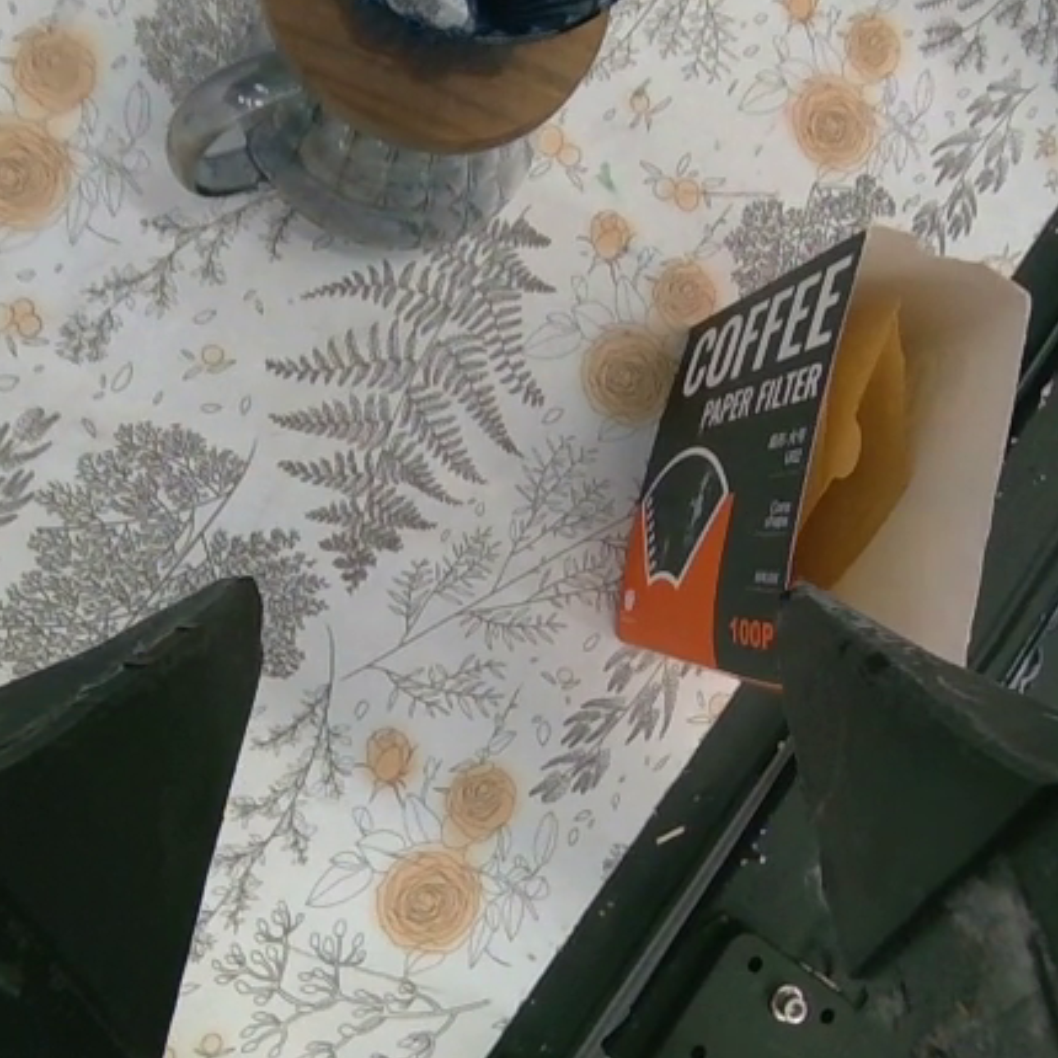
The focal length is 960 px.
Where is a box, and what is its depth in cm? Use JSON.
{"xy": [709, 557], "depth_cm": 30.1}
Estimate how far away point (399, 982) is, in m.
0.355
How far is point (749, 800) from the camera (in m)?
0.397
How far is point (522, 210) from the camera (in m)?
0.379
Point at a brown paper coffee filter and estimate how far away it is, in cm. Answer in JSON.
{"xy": [852, 508], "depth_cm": 29.4}
